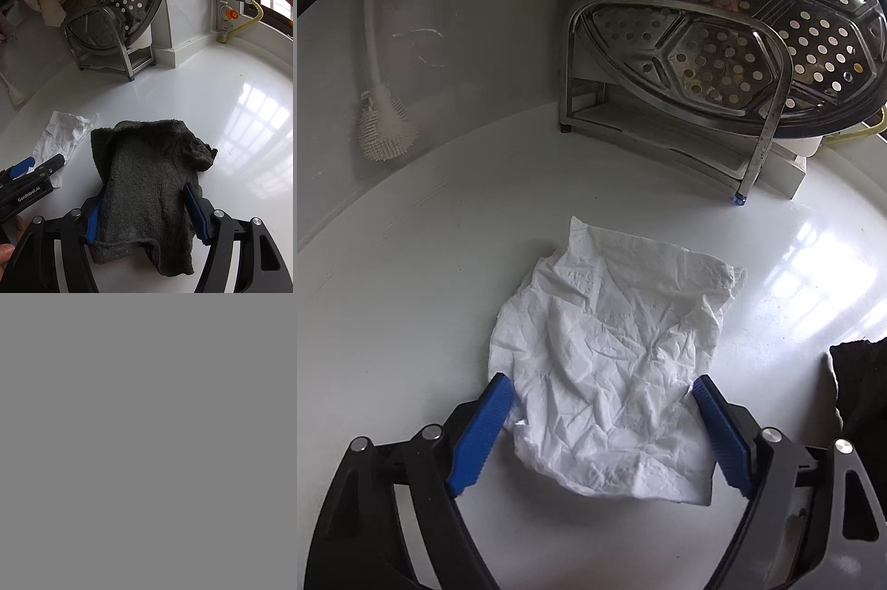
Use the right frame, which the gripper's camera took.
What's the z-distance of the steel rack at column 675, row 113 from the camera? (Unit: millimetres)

202

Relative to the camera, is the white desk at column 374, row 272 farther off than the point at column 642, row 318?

yes

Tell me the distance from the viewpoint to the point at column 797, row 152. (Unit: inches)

6.4

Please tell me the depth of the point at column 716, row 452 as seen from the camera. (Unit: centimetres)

7.9

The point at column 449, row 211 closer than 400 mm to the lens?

yes

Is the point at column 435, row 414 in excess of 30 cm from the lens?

no

